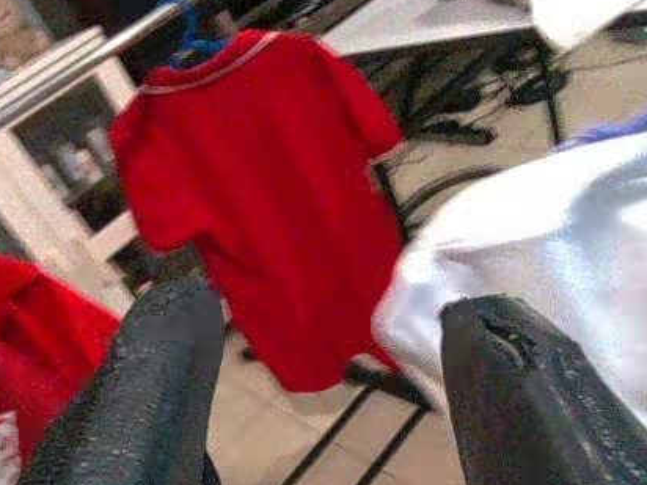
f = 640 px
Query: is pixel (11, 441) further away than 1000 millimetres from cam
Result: No
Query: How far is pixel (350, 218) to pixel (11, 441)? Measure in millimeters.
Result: Approximately 613 millimetres
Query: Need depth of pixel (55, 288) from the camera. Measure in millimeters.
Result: Approximately 714 millimetres
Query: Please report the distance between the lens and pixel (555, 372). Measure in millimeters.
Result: Approximately 74 millimetres
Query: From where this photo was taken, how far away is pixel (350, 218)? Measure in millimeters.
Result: Approximately 1076 millimetres
